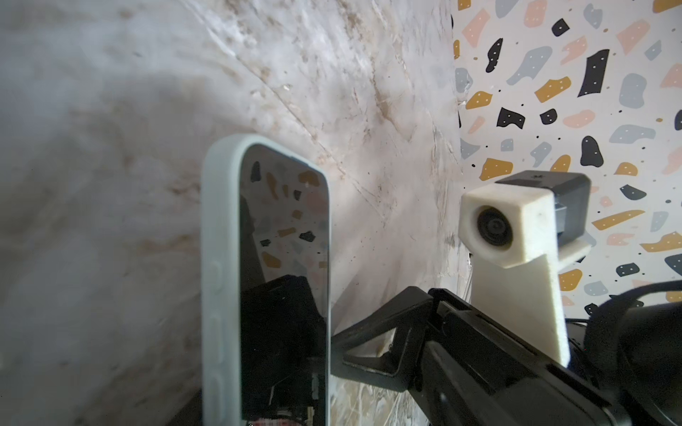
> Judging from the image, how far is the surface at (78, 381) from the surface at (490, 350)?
15.7 cm
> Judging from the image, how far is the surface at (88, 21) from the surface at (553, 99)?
52.8 cm
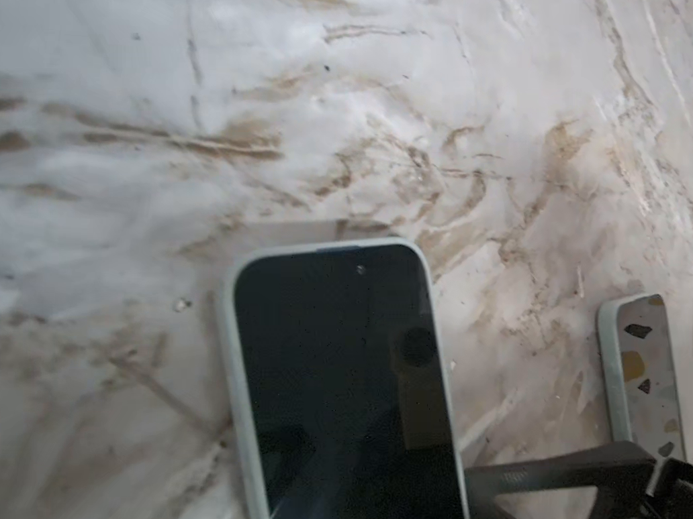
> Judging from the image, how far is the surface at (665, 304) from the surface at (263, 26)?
30.5 cm
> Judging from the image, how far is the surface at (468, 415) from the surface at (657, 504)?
8.0 cm
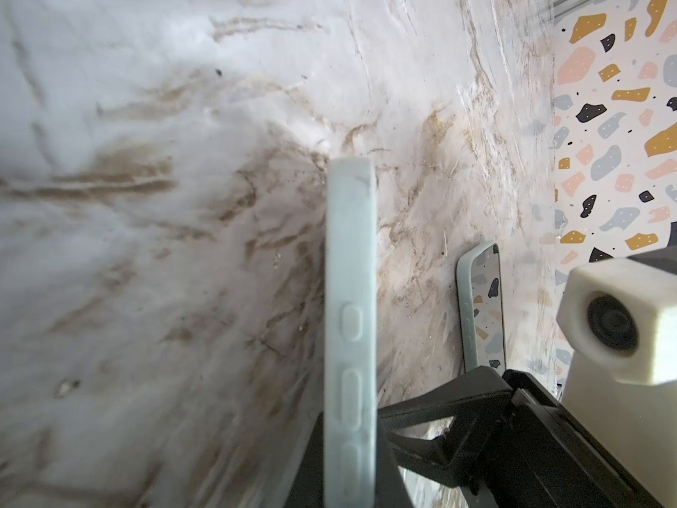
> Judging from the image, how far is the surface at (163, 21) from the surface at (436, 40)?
18.5 cm
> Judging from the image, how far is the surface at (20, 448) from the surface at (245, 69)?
11.2 cm
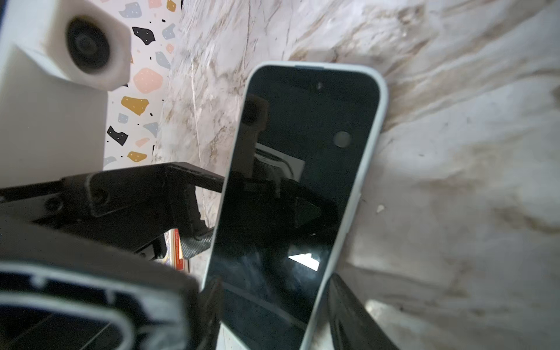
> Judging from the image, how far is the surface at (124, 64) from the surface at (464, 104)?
15.4 cm
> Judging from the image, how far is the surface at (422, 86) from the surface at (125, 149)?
60.8 cm
